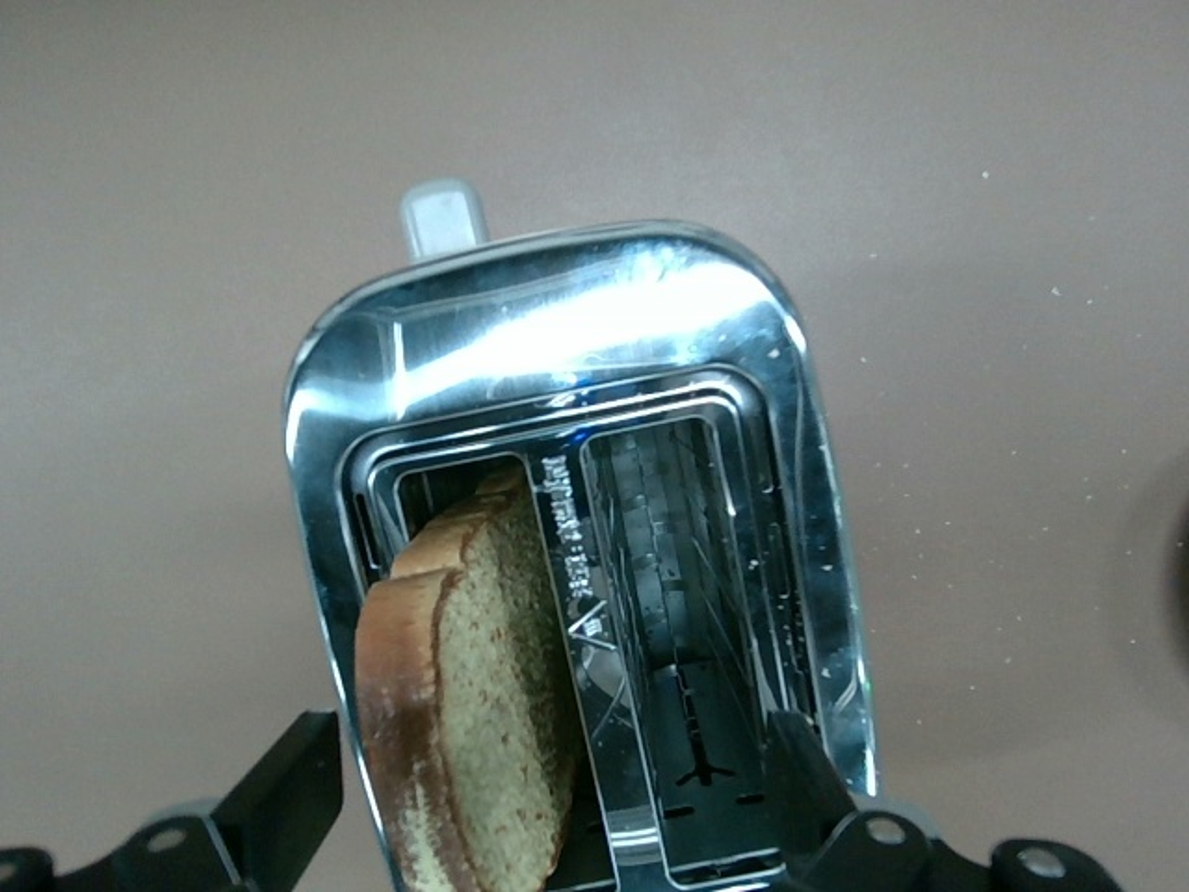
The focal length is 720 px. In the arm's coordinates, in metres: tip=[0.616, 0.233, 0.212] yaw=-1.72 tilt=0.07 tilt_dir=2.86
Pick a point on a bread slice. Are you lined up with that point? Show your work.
Bread slice: at (465, 692)
Spot straight below the gripper: (566, 651)
Gap right in the image ≈ -0.023 m
Gap up in the image ≈ 0.004 m
Image right, in the arm's axes = (cos(yaw), sin(yaw)) = (cos(-1.72), sin(-1.72)) = (-0.149, -0.989)
Image up, in the arm's axes = (-sin(yaw), cos(yaw)) = (0.989, -0.149)
Move = gap right × image right + gap up × image up = -0.023 × (-0.149, -0.989) + 0.004 × (0.989, -0.149) = (0.007, 0.022) m
New position = tip + move = (0.616, 0.233) + (0.007, 0.022) = (0.623, 0.255) m
Distance to move = √(0.007² + 0.022²) = 0.023 m
Lined up (within 0.02 m)? 0.023 ≥ 0.02, so no
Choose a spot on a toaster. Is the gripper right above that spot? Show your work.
Toaster: at (625, 361)
Spot straight below the gripper: (566, 651)
Gap right in the image ≈ 0.018 m
Gap up in the image ≈ 0.082 m
Image right, in the arm's axes = (cos(yaw), sin(yaw)) = (cos(-1.72), sin(-1.72)) = (-0.149, -0.989)
Image up, in the arm's axes = (-sin(yaw), cos(yaw)) = (0.989, -0.149)
Move = gap right × image right + gap up × image up = 0.018 × (-0.149, -0.989) + 0.082 × (0.989, -0.149) = (0.078, -0.030) m
New position = tip + move = (0.616, 0.233) + (0.078, -0.030) = (0.694, 0.203) m
Distance to move = √(0.078² + (-0.030)²) = 0.084 m
Lined up (within 0.02 m)? 0.084 ≥ 0.02, so no
